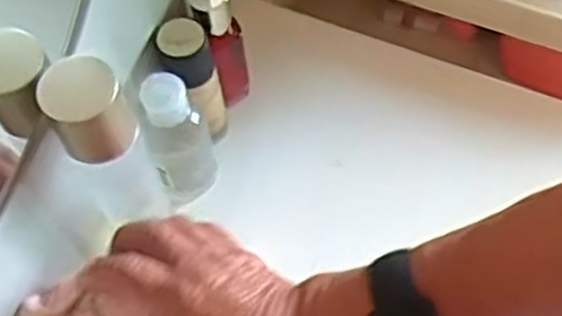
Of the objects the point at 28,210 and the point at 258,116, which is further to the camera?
the point at 258,116

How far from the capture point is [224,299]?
1.533 feet

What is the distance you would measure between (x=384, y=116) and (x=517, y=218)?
238 millimetres

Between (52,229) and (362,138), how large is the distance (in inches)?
9.39

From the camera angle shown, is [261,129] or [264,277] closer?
[264,277]

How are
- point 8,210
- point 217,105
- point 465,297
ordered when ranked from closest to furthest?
point 465,297, point 8,210, point 217,105

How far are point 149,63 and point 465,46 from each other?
38.0cm

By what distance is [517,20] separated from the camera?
64.2 cm

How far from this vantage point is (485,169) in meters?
0.62

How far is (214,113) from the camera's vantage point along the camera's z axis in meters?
0.61

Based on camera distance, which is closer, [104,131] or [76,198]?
[104,131]

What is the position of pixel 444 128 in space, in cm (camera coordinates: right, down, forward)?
(12.4, -2.3, 63.1)

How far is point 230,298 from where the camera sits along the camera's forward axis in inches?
18.43

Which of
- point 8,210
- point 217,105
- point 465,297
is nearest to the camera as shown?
point 465,297

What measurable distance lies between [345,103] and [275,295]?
0.22 meters

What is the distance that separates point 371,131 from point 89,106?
0.26 metres

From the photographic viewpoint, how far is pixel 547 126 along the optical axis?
627mm

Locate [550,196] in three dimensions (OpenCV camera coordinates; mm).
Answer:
(134, 19, 408)

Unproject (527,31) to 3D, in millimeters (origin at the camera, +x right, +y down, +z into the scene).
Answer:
(194, -100, 646)

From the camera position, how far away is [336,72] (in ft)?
2.15

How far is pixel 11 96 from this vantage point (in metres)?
0.45

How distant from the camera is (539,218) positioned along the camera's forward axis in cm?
40.9
